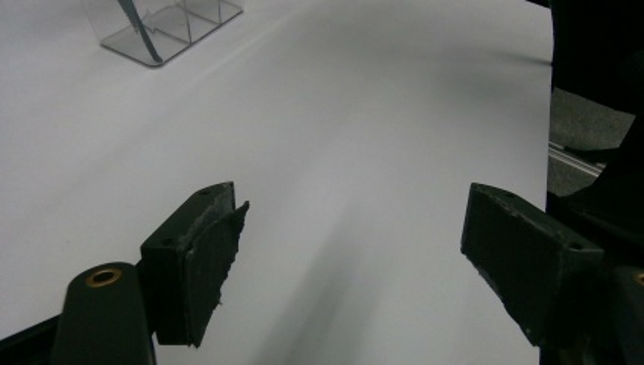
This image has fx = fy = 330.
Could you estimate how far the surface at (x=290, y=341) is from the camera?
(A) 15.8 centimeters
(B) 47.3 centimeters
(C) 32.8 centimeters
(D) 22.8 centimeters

A

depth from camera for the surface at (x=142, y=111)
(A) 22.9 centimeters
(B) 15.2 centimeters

A

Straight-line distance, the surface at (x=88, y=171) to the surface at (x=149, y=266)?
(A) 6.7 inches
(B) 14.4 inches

A

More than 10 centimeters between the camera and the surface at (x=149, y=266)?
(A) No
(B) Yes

A

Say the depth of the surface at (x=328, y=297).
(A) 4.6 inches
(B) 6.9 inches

B

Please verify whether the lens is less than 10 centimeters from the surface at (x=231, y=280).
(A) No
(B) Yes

A

